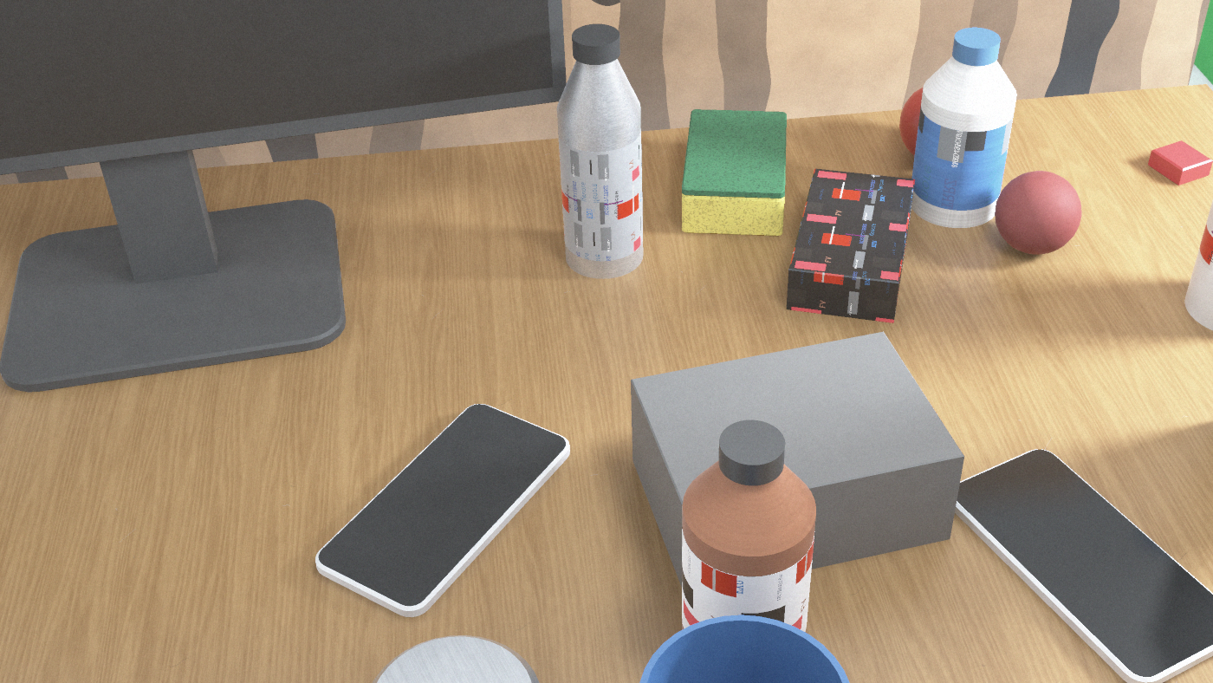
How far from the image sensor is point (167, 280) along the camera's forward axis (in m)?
0.977

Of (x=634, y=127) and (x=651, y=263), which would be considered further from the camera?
(x=651, y=263)

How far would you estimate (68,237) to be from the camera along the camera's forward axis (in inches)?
40.21

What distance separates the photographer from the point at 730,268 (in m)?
0.985

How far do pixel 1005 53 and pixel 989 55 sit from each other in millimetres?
244

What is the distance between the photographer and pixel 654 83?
1157 millimetres

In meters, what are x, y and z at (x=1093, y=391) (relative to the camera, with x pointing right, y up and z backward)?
(0.298, -0.030, -0.875)

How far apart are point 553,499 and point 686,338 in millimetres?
165

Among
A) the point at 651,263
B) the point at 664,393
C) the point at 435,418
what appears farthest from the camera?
the point at 651,263

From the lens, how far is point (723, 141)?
1040 millimetres

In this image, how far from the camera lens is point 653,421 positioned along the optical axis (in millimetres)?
771

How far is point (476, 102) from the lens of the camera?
93.2 centimetres

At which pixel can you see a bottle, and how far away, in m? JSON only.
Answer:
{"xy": [748, 532], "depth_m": 0.652}

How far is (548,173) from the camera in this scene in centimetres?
108.5

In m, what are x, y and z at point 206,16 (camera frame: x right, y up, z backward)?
(-0.240, 0.195, -0.858)

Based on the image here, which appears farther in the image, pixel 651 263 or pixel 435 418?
pixel 651 263

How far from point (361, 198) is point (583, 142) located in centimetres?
22.8

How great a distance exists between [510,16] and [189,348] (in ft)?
0.969
